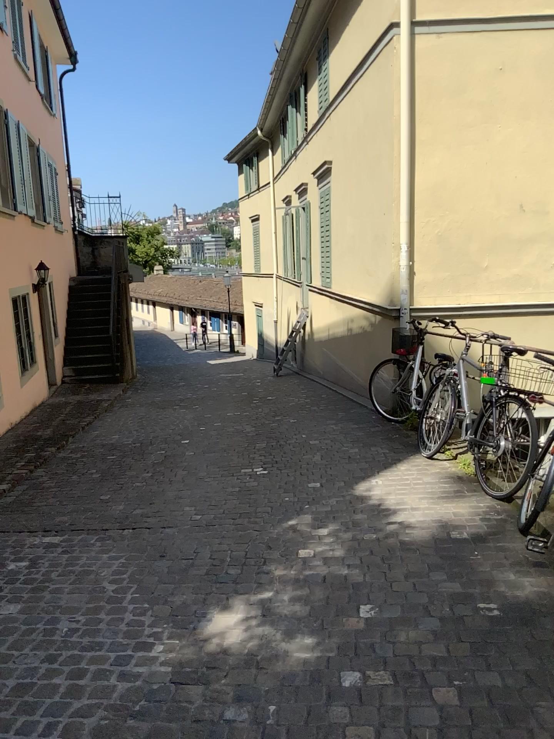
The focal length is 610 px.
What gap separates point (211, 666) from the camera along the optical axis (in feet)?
7.85

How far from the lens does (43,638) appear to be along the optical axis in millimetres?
2682

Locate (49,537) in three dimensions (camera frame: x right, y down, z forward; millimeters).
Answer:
(-1461, 1081, 3920)

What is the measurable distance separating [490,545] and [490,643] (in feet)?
3.19

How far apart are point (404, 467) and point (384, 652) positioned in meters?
2.64

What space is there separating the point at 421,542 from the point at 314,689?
141 centimetres

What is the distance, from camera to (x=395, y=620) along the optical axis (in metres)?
2.65

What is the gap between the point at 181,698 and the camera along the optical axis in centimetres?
221

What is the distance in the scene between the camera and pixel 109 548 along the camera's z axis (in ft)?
12.0

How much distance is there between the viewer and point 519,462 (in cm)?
441

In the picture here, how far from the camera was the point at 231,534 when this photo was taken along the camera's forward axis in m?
3.77

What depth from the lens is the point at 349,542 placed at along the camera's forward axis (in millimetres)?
3518

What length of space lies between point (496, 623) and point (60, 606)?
2001mm

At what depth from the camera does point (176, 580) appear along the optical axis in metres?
3.17

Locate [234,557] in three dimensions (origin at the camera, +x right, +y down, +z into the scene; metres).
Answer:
(-0.25, 1.05, 3.42)

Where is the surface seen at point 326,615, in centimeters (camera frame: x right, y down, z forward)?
(21, 110, 274)
